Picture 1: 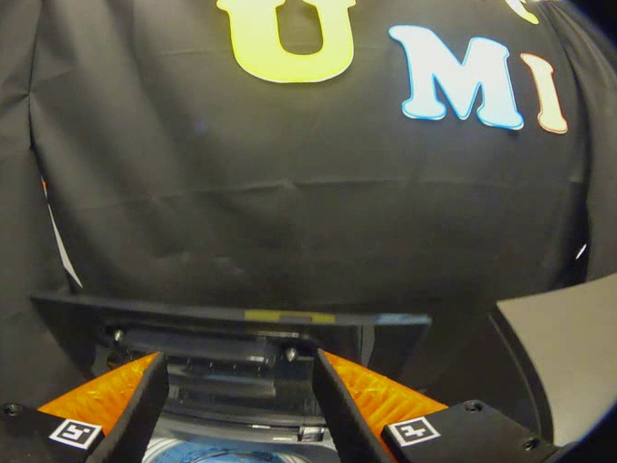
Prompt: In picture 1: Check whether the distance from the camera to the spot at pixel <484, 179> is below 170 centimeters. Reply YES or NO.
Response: YES.

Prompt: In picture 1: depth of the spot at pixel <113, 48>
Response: About 45.4 centimeters.

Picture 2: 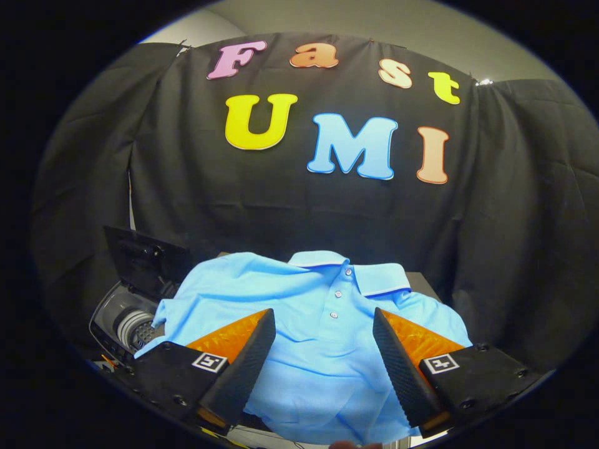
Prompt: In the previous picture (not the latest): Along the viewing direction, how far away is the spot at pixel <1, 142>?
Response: About 34.2 centimeters.

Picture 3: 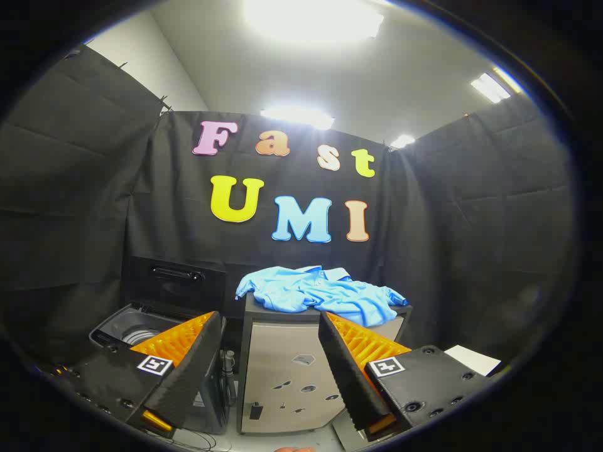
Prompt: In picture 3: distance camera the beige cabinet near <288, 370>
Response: About 37.5 centimeters.

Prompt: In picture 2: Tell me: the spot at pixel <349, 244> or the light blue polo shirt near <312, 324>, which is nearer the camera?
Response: The light blue polo shirt near <312, 324>.

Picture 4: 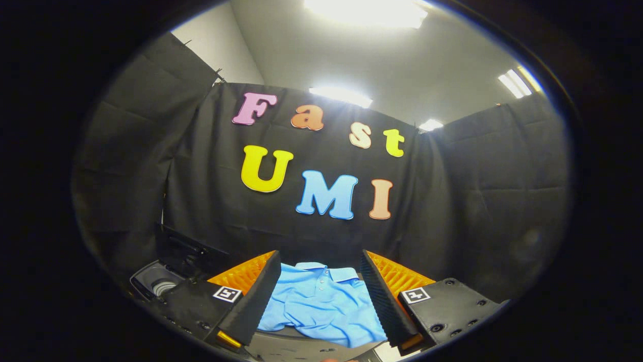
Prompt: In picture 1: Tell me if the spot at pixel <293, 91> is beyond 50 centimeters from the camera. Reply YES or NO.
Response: YES.

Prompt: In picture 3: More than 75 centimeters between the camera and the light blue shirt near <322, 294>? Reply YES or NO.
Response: NO.

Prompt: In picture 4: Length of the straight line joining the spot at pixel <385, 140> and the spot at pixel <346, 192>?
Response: About 56.1 centimeters.

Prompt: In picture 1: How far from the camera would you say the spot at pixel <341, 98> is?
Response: About 65.6 centimeters.

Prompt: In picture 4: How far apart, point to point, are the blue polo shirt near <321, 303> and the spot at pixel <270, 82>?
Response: About 331.3 centimeters.

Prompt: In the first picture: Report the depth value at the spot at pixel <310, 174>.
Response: About 71.4 centimeters.

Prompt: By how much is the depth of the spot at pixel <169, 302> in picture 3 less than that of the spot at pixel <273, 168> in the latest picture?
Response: 49.2 centimeters.

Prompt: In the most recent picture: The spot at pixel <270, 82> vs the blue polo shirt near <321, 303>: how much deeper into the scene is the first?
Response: About 216.7 centimeters.

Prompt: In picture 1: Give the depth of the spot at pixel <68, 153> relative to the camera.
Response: About 49.5 centimeters.

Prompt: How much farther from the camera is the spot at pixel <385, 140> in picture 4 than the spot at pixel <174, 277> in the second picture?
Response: 78.6 centimeters.

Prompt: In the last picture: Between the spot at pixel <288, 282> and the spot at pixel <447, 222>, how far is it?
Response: About 87.4 centimeters.

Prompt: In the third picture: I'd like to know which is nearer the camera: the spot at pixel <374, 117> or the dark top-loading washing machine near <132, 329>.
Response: The dark top-loading washing machine near <132, 329>.

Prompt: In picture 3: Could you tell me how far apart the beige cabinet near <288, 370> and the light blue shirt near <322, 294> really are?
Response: About 24.1 centimeters.

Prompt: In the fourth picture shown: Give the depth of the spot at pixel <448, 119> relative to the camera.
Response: About 248.5 centimeters.

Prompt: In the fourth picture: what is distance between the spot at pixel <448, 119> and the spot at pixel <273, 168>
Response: About 352.6 centimeters.

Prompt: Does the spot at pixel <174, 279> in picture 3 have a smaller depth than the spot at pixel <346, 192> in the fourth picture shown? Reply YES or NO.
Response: YES.

